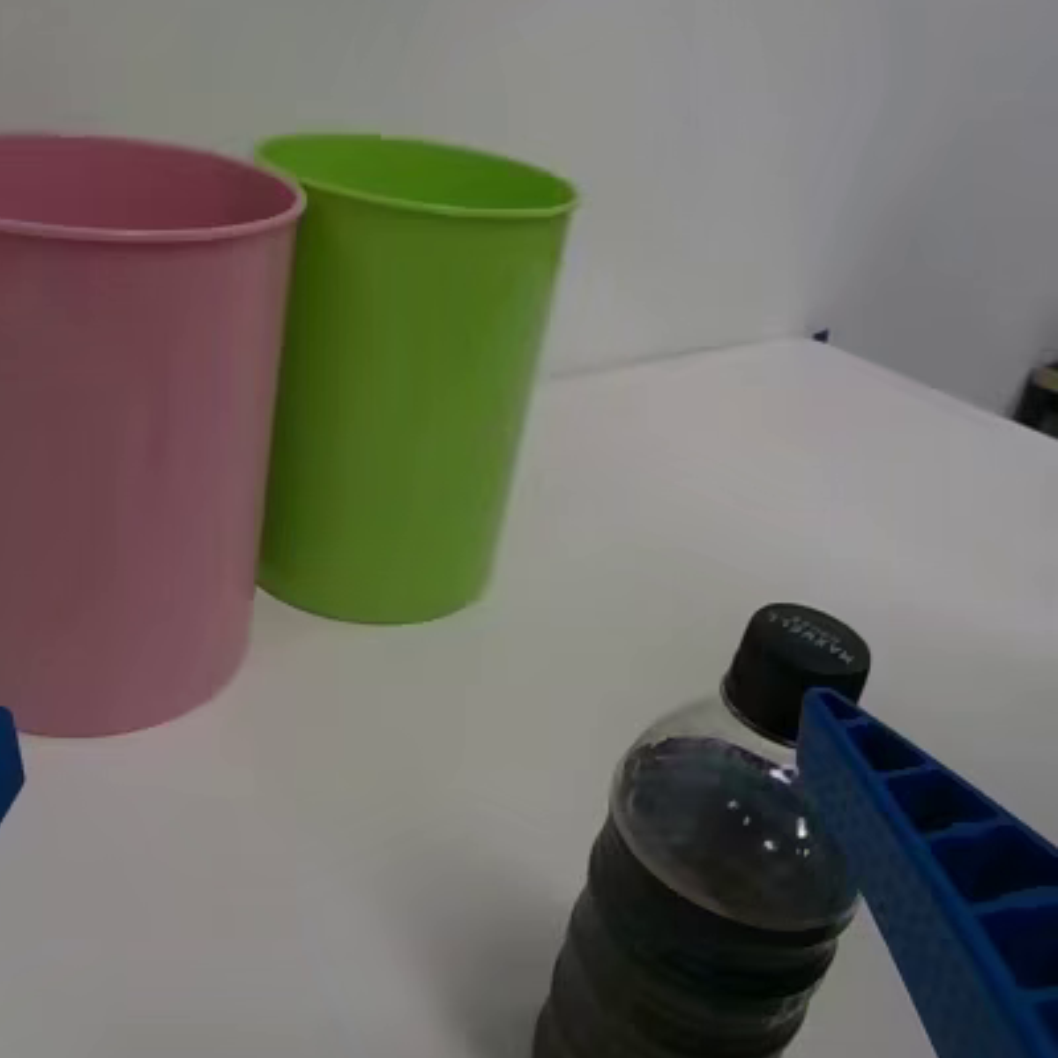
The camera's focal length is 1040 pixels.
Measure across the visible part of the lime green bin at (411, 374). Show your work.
True size ~ 26.6 cm
Edges: (416, 141), (416, 622)
Apparent size = 622 - 141 = 481 px
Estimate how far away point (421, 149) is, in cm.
58.4
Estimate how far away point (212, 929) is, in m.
0.363
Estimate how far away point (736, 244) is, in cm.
95.9
